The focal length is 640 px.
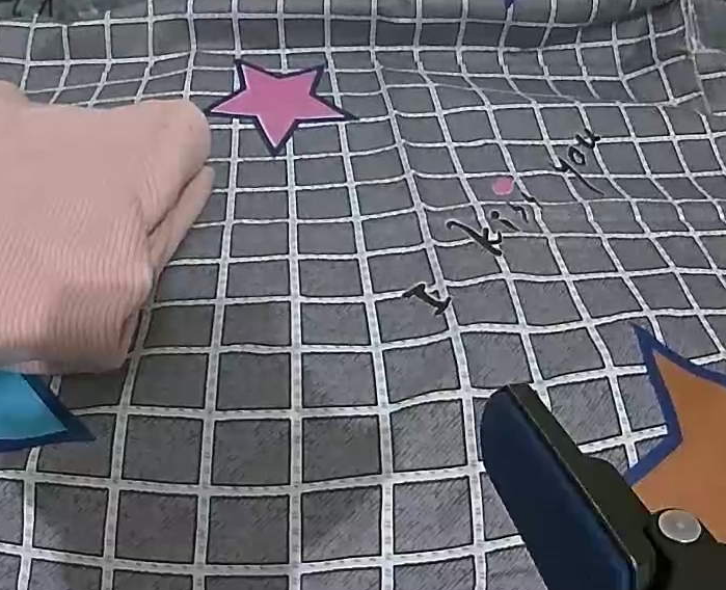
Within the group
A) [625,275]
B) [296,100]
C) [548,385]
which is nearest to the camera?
[548,385]

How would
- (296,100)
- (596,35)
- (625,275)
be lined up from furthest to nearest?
(596,35), (296,100), (625,275)

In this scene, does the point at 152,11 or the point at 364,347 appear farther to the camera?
the point at 152,11

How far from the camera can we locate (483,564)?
280 millimetres

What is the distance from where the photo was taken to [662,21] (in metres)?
0.550

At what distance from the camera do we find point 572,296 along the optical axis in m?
0.375

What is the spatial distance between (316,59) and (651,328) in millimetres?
379

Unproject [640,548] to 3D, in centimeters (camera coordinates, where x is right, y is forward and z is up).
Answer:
(3.8, 7.5, -3.4)

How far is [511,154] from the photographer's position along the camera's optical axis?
48.3 cm

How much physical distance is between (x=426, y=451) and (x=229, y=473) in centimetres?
9.4

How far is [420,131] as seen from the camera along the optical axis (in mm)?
495

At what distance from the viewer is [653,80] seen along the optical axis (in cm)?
56.8

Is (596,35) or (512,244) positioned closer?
(512,244)

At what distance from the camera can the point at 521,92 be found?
0.545m

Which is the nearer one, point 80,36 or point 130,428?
point 130,428

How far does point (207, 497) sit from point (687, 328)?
288 mm

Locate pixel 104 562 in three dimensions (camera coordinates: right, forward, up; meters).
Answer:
(-0.112, 0.262, -0.128)

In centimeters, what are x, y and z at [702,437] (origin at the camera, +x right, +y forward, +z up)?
(18.5, 30.4, -8.0)

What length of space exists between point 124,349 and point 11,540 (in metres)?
0.113

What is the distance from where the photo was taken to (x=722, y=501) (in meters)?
0.287

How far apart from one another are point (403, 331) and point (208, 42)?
1.194 ft

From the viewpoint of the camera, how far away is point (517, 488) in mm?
106

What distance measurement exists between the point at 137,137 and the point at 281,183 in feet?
0.356
